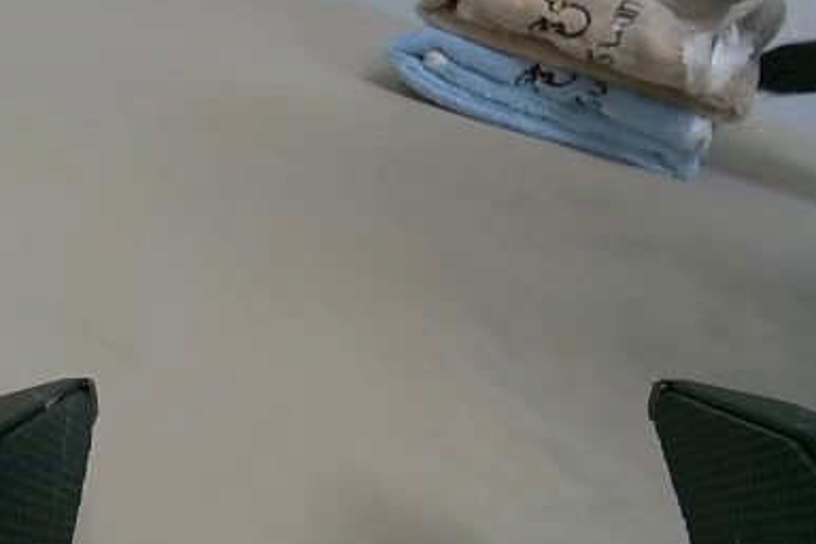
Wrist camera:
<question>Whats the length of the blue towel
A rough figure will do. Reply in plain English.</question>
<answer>Probably 151 mm.</answer>
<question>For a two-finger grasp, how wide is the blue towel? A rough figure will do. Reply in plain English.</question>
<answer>Looks like 31 mm.</answer>
